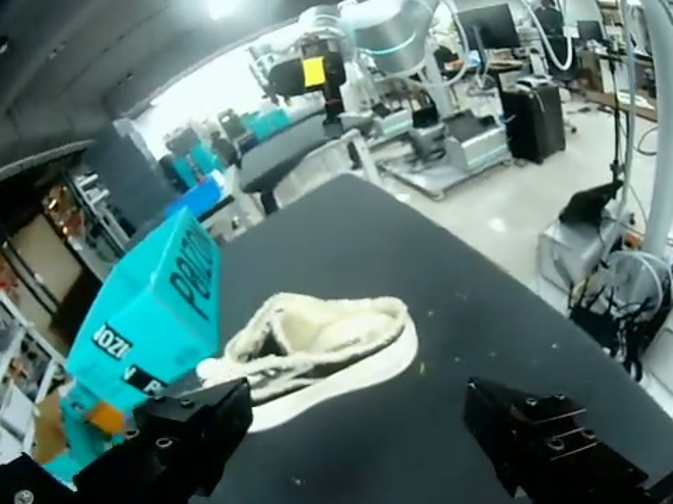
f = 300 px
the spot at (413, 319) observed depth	0.3 m.
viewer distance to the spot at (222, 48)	3.5 m.
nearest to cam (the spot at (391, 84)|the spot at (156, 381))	The spot at (156, 381).
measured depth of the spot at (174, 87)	3.6 m.
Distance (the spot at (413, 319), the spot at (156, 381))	0.4 m.
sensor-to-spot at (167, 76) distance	3.5 m.
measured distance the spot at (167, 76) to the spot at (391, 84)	3.3 m.
